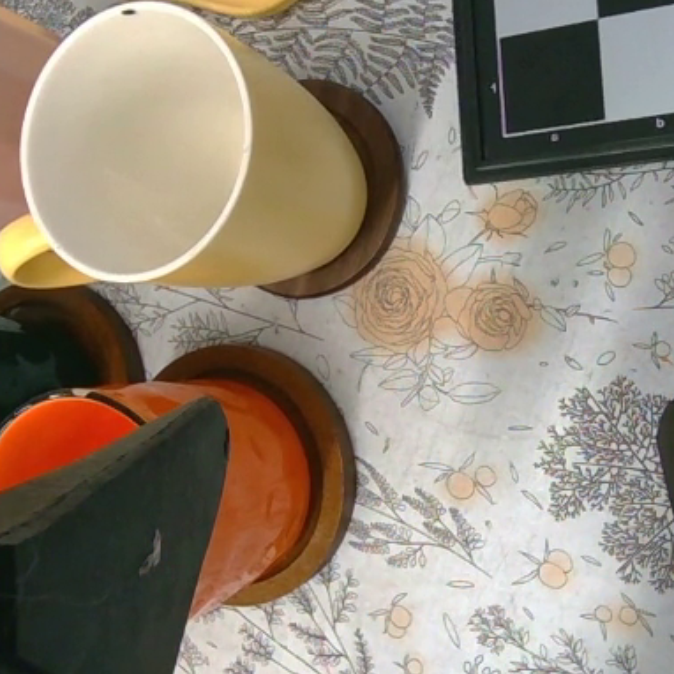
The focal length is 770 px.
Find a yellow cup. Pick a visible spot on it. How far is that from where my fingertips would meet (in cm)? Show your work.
Where the fingertips would meet: pixel (442, 413), depth ≈ 14.9 cm
Yellow cup: pixel (168, 152), depth ≈ 25.8 cm
Forward = object depth − fingertip depth = 25.8 − 14.9 = 10.9 cm
Right of the fingertips ≈ -9.4 cm
Down from the fingertips ≈ -7.5 cm
Straight-line distance = √(forward² + right² + down²) = √(10.9² + (-9.4)² + (-7.5)²) = 16.2 cm
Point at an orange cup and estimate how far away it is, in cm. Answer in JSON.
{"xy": [263, 480], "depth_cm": 26.2}
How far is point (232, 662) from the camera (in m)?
0.331
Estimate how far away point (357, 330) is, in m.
0.312
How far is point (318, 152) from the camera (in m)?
0.245
